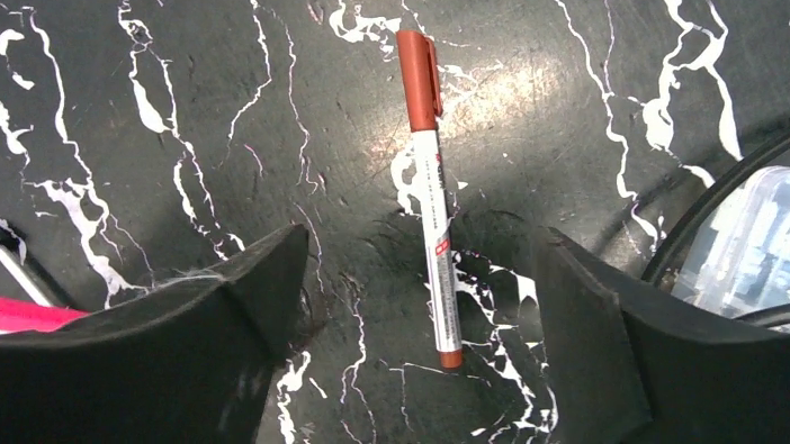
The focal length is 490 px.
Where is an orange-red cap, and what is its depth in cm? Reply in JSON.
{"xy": [414, 45], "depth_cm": 20.5}
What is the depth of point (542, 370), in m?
0.211
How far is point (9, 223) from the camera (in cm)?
23.1
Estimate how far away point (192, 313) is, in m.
0.080
